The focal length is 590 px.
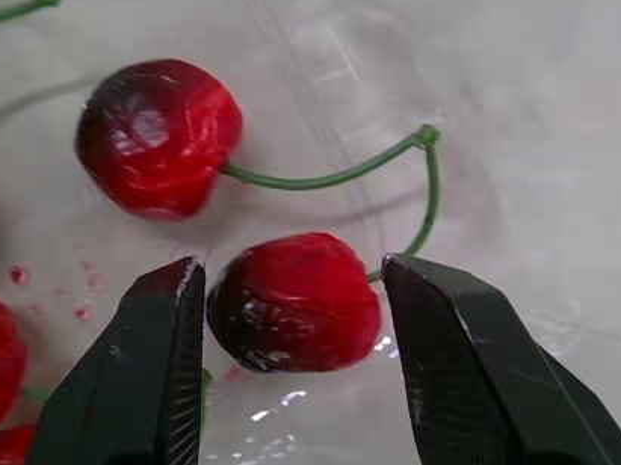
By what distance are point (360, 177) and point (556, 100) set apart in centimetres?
5.3

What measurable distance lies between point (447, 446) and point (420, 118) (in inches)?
3.04

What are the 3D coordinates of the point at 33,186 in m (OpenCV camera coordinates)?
(-0.057, -0.009, 0.115)

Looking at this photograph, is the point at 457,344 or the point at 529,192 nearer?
the point at 457,344

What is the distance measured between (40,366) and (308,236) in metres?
0.062

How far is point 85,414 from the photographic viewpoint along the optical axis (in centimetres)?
6.0

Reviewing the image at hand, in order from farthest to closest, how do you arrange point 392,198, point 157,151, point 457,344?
point 392,198 > point 157,151 > point 457,344

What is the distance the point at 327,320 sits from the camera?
0.356 ft

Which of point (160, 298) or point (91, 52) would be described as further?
point (91, 52)

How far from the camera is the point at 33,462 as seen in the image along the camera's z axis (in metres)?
0.056

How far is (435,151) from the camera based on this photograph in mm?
135

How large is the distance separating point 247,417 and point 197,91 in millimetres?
68

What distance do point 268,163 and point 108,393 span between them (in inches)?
2.81

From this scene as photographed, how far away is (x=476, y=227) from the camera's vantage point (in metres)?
0.138

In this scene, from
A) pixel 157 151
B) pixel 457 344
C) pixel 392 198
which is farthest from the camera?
pixel 392 198

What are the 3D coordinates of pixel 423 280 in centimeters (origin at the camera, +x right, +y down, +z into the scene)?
(1.6, 0.7, 8.6)

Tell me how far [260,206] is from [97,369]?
65mm

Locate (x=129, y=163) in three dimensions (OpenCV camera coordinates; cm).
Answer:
(-3.3, -1.2, 10.3)

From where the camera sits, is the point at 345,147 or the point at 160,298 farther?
the point at 345,147

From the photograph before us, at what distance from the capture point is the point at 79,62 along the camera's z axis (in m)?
0.116

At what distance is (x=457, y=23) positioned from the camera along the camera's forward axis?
136 millimetres

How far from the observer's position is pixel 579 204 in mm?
147

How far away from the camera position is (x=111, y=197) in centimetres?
10.9
